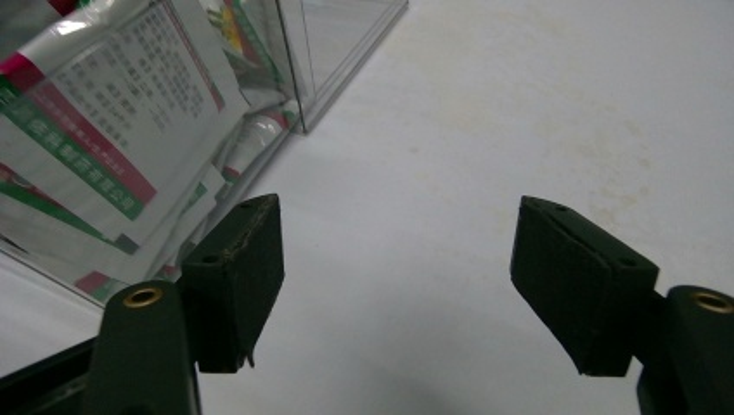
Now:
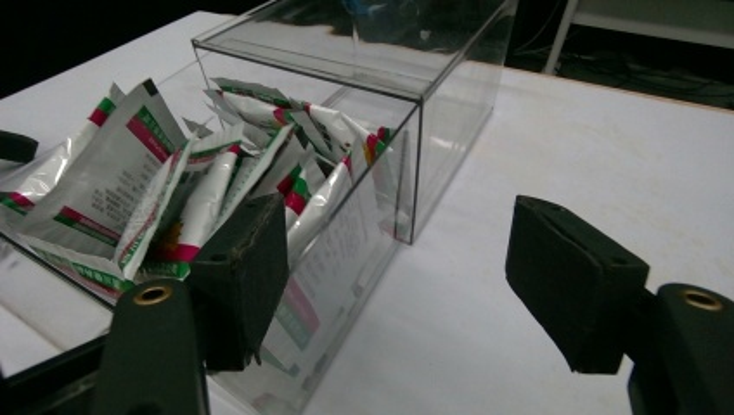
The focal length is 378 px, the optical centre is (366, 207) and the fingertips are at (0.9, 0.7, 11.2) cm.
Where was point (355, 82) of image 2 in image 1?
out of view
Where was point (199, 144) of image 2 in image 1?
out of view
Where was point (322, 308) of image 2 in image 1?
[153, 170]
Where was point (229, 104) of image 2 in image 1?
out of view
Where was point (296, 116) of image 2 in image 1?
out of view
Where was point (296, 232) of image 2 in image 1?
[59, 40]
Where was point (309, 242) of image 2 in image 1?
[80, 52]
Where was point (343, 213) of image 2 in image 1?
[148, 38]
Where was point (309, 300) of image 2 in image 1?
[116, 147]
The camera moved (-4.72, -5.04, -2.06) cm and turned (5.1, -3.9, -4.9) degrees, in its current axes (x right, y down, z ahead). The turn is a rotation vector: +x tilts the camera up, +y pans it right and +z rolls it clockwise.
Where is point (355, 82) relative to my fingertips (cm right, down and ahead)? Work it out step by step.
Same point in image 1: out of view, so can't triangulate
Depth by eye ≈ 18.6 cm
Right of the camera = (x - centre x) * depth / focal length = (355 - 366) * 18.6 / 378 = -0.5 cm
Down from the camera = (y - centre y) * depth / focal length = (82 - 207) * 18.6 / 378 = -6.2 cm
Offset = (right, down, depth) - fingertips = (-0.5, -6.2, 18.6) - (0.9, 0.7, 11.2) = (-1.4, -6.9, 7.4) cm
Between the fingers? no
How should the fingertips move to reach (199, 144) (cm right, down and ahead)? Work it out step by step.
Same point in image 1: out of view, so can't triangulate
Depth by eye ≈ 19.0 cm
Right of the camera = (x - centre x) * depth / focal length = (199 - 366) * 19.0 / 378 = -8.4 cm
Down from the camera = (y - centre y) * depth / focal length = (144 - 207) * 19.0 / 378 = -3.2 cm
Offset = (right, down, depth) - fingertips = (-8.4, -3.2, 19.0) - (0.9, 0.7, 11.2) = (-9.3, -3.9, 7.8) cm
Between the fingers? no
